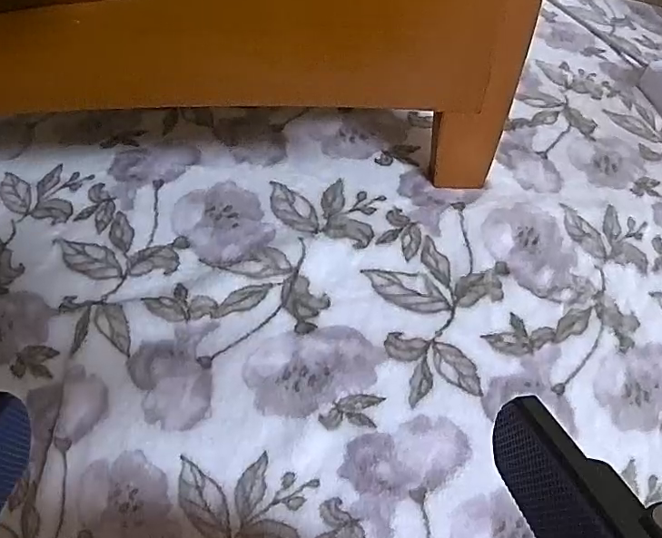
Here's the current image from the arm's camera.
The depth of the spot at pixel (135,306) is 33.2 centimeters.
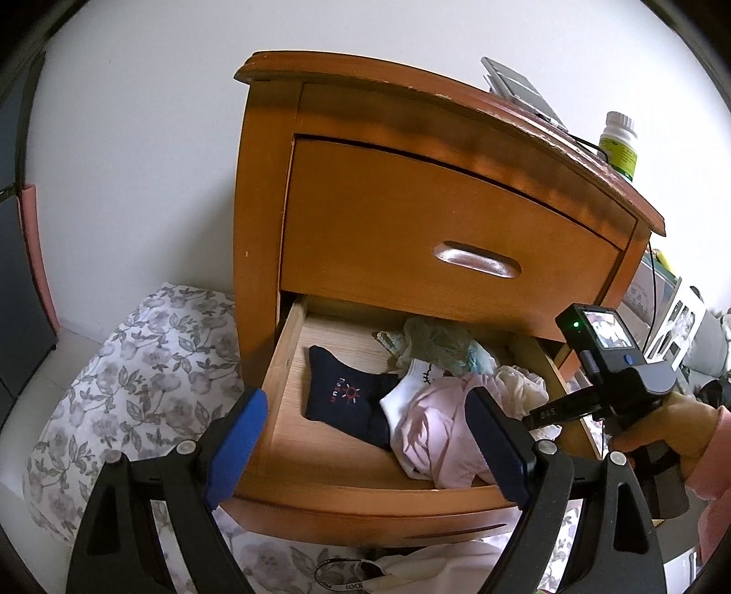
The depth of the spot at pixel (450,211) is 22.7 centimeters.
